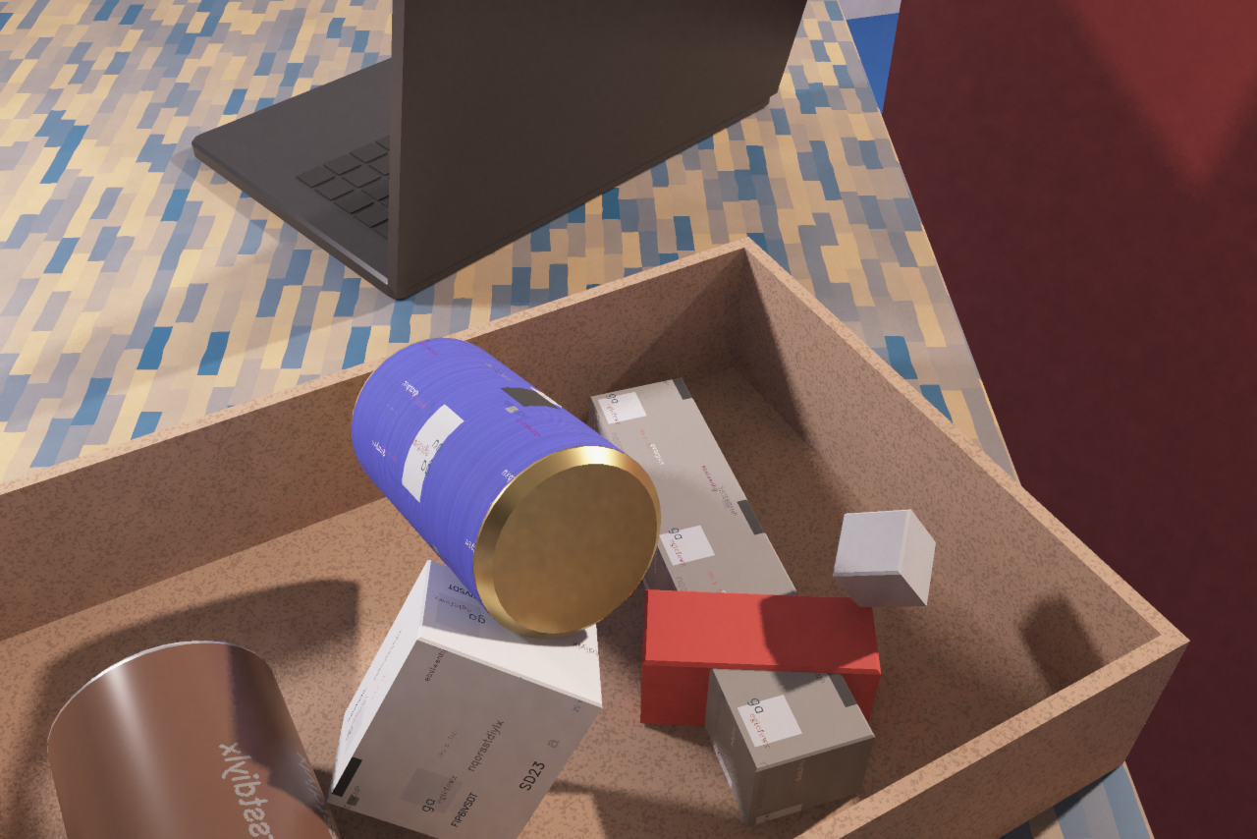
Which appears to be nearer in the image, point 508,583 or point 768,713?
point 508,583

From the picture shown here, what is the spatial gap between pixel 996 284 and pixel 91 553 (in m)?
1.33

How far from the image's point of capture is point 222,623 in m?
0.48

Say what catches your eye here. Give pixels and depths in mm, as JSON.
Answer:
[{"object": "block", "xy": [748, 643], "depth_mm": 429}]

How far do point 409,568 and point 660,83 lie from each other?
0.33m

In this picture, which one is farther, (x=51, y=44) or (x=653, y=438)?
(x=51, y=44)

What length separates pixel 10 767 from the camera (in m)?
0.43

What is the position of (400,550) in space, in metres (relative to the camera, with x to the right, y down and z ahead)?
(-0.097, 0.056, 0.510)

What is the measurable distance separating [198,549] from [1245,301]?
0.85 metres

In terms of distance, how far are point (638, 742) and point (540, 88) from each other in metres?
0.33

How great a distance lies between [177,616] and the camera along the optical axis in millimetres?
484

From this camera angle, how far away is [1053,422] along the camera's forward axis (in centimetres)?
139.5

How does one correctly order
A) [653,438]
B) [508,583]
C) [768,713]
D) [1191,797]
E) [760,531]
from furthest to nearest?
[1191,797] → [653,438] → [760,531] → [768,713] → [508,583]

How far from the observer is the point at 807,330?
0.53 meters

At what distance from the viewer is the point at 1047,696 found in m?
0.46

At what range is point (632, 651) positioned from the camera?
0.47 meters

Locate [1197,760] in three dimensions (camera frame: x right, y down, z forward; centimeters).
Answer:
(50.8, 30.5, 107.5)

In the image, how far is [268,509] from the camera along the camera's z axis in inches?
19.79
